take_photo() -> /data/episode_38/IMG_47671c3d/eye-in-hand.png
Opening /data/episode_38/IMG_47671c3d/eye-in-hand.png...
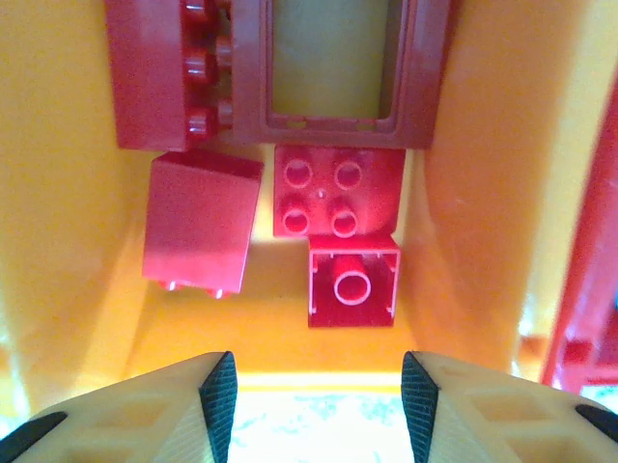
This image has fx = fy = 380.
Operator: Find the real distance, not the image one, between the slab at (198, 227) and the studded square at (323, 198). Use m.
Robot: Best guess: 0.041 metres.
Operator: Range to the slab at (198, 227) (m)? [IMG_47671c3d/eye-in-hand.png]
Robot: Looks like 0.113 metres.
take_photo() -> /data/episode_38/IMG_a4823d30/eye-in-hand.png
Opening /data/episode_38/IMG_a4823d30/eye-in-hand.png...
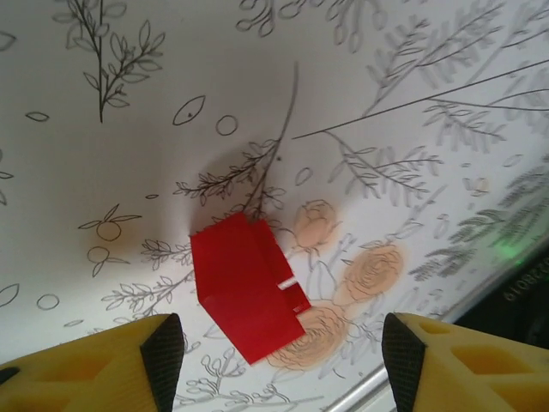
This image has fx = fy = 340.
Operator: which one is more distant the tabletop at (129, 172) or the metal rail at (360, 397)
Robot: Farther: the metal rail
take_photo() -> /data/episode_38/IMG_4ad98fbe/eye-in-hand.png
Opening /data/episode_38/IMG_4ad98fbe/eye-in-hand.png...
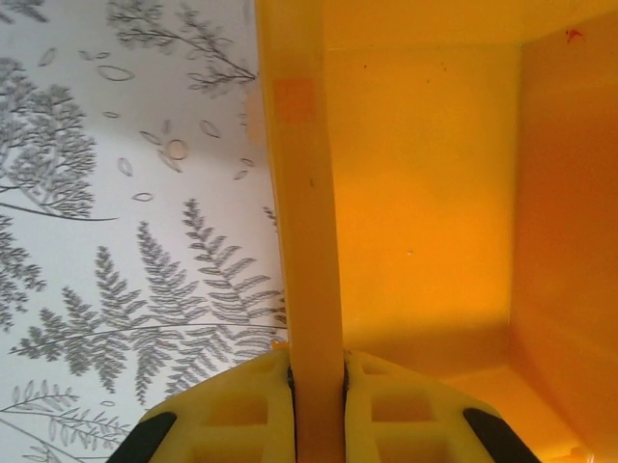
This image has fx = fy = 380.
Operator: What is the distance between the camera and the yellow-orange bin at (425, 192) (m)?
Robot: I'd estimate 0.153 metres.
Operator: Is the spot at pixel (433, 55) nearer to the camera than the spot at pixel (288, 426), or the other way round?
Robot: The spot at pixel (288, 426) sits closer.
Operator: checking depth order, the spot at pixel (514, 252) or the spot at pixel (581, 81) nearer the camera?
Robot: The spot at pixel (581, 81), I think.
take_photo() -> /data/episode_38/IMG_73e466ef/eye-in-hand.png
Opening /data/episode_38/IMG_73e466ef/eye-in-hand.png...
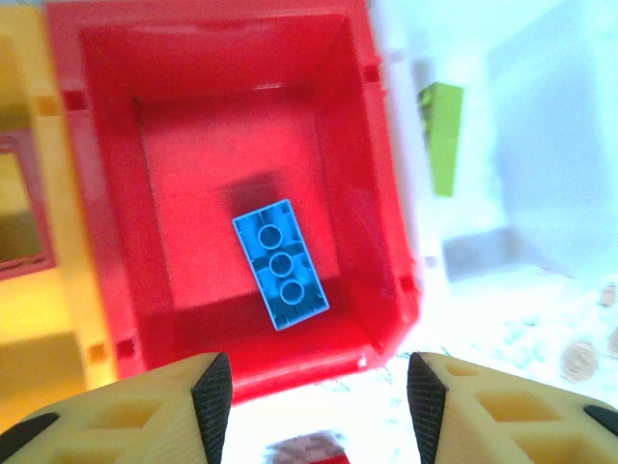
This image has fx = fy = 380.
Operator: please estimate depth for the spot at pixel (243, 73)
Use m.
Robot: About 0.186 metres.
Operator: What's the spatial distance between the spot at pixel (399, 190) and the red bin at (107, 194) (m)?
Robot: That's roughly 0.113 metres.
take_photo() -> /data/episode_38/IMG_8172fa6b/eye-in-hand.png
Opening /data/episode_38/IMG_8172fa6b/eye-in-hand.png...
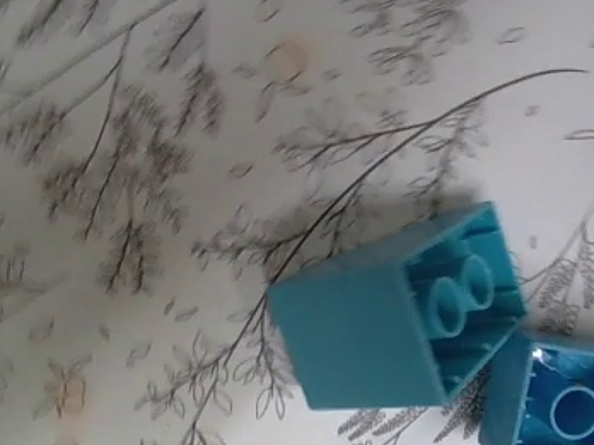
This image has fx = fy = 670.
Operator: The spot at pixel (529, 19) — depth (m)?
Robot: I'd estimate 0.169 metres.
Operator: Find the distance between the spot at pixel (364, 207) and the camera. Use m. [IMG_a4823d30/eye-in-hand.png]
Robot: Close to 0.124 metres.
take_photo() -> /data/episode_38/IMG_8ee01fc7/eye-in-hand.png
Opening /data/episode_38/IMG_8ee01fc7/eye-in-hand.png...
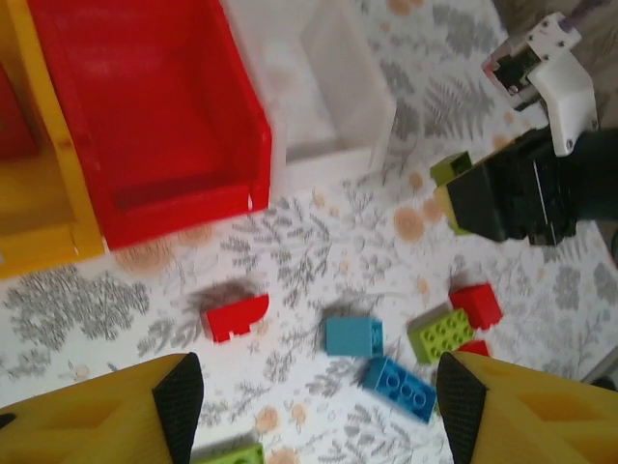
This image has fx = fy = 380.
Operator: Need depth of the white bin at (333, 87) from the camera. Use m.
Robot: Close to 0.378 metres.
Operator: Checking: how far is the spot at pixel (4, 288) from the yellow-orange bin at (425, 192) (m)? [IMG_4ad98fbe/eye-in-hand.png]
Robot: About 0.165 metres, straight-line.
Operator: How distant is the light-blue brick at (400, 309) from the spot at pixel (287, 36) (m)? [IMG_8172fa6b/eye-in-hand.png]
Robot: Straight line: 0.074 metres.
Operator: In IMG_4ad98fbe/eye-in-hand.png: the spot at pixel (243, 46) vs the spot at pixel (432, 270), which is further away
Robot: Looks like the spot at pixel (432, 270).
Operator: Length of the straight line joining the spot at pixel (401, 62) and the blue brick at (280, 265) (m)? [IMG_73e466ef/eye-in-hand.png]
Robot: About 0.115 metres apart.
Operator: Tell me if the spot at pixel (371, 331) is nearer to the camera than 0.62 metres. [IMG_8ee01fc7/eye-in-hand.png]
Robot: yes
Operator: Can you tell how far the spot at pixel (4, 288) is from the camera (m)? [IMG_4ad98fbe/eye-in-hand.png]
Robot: That's 0.138 metres.
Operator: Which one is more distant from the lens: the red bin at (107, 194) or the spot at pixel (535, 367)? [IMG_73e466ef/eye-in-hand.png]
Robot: The spot at pixel (535, 367), it's more distant.
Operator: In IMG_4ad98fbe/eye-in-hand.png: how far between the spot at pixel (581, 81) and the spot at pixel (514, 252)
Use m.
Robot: About 0.073 metres.
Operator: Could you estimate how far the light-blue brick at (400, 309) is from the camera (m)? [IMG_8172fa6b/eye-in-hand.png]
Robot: About 0.130 metres.
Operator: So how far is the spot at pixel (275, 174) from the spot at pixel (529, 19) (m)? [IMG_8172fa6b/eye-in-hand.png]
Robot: Roughly 0.076 metres.
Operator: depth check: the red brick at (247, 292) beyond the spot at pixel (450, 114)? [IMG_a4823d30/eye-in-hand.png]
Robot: no
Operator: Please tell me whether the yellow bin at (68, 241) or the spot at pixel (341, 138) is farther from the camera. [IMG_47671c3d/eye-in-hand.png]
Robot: The spot at pixel (341, 138) lies farther out.
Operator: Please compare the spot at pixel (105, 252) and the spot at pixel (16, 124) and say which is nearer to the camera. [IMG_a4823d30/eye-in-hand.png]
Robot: the spot at pixel (16, 124)
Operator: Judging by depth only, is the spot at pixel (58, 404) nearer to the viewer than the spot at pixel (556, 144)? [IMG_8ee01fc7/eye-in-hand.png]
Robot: yes
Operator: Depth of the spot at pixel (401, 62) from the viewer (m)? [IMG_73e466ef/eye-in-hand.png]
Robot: Around 0.157 metres.
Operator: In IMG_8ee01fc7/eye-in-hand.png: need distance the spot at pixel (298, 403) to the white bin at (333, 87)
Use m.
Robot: Roughly 0.296 metres.
